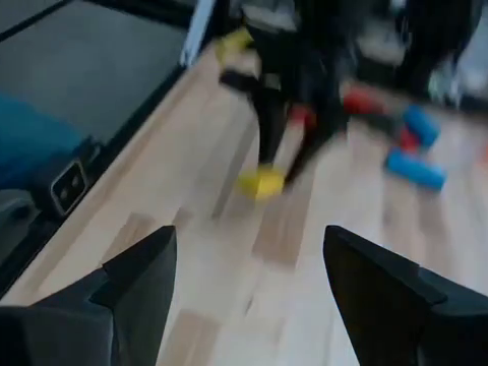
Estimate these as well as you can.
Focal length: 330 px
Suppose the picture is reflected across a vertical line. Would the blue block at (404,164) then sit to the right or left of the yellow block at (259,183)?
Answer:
Left.
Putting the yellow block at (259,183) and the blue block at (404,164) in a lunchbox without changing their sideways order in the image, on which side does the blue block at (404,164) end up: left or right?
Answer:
Right.
